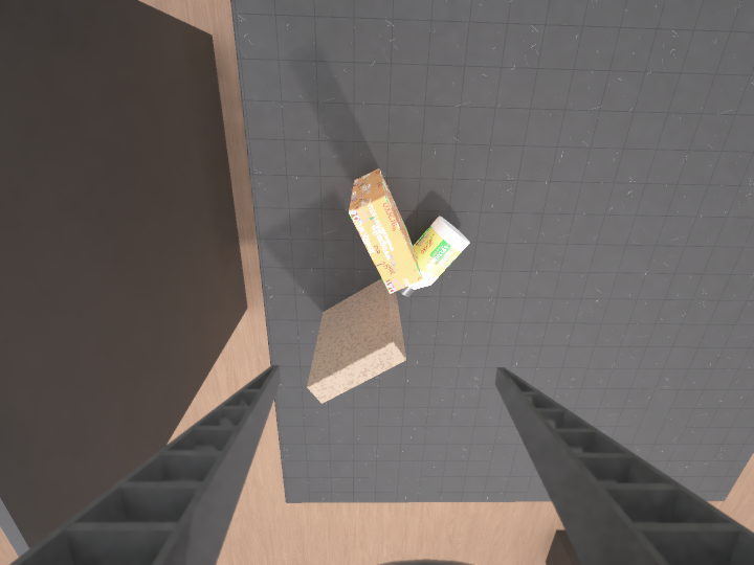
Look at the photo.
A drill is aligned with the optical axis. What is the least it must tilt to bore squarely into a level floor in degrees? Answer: Around 25 degrees.
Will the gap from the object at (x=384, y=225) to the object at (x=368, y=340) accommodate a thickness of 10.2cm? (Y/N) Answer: N.
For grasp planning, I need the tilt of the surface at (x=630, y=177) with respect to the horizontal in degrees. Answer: Around 0 degrees.
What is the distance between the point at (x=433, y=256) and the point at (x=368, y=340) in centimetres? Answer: Around 13.2cm.
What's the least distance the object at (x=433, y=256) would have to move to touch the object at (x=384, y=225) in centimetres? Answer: Around 1.4cm.
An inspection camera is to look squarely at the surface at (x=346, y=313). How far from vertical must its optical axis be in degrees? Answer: Around 90 degrees.
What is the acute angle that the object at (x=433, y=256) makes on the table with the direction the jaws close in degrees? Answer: Around 53 degrees.
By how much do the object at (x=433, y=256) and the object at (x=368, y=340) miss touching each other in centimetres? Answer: Around 0.7cm.
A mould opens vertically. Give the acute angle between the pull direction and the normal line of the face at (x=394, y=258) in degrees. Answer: Around 0 degrees.
